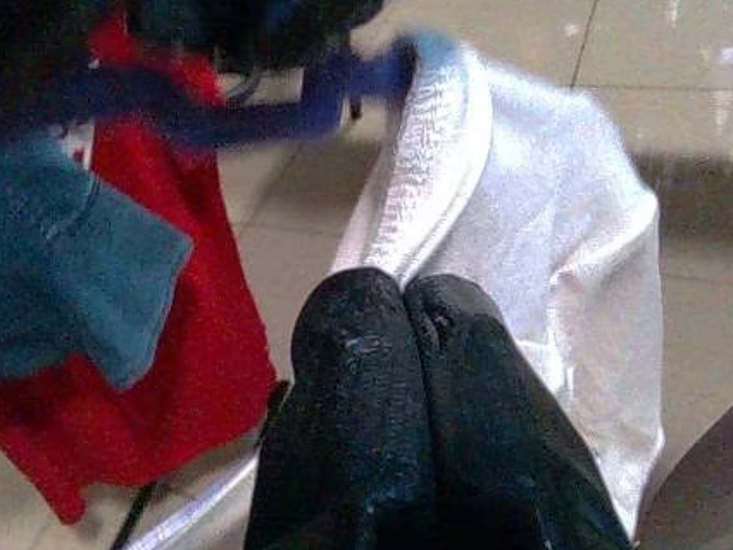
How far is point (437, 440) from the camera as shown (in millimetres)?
66

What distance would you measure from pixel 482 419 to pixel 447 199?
0.150ft

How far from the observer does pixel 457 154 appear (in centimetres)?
10.7

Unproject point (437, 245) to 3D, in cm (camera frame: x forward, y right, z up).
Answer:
(10.3, 1.0, 0.4)

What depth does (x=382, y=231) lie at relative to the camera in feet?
0.331

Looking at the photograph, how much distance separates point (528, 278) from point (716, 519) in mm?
356

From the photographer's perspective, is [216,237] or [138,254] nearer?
[138,254]

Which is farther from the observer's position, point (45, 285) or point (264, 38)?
point (45, 285)

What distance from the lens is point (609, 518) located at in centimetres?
6.4

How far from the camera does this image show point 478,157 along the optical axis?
0.109 metres

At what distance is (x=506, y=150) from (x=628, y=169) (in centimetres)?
4.5

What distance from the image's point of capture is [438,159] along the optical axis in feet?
0.350

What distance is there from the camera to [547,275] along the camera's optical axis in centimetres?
14.6

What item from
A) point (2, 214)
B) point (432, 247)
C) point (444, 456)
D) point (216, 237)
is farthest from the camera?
point (216, 237)

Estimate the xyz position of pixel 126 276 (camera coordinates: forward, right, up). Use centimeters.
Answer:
(54.4, -18.8, -0.1)

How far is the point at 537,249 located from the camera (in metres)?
0.139

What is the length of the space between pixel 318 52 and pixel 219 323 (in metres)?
0.690

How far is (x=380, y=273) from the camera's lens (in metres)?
0.090

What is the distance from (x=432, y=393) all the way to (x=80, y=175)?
48.6 centimetres

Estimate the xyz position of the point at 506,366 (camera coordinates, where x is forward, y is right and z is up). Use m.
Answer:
(0.073, 0.014, -0.009)

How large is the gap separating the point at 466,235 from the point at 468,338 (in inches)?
1.49

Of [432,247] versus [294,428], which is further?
[432,247]

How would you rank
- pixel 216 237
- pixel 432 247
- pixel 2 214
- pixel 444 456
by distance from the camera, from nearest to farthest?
pixel 444 456 < pixel 432 247 < pixel 2 214 < pixel 216 237
